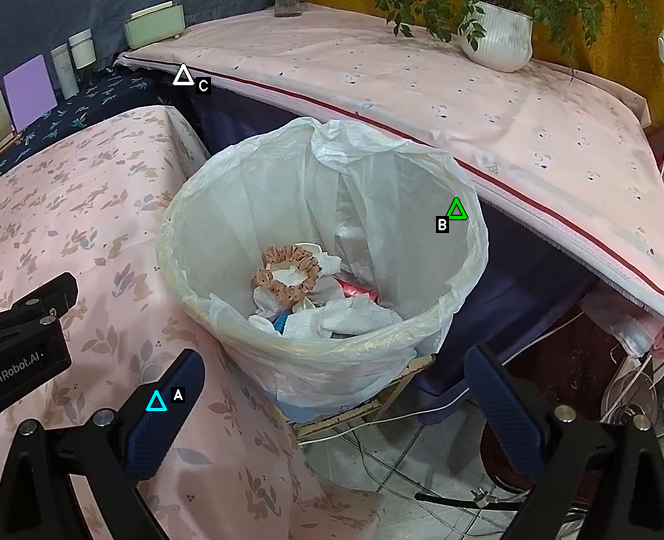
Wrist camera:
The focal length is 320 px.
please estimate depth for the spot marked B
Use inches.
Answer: About 9.8 in.
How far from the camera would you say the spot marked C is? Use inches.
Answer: About 18.9 in.
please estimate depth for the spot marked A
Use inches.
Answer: About 2.8 in.
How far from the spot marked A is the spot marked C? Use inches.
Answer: About 24.5 in.
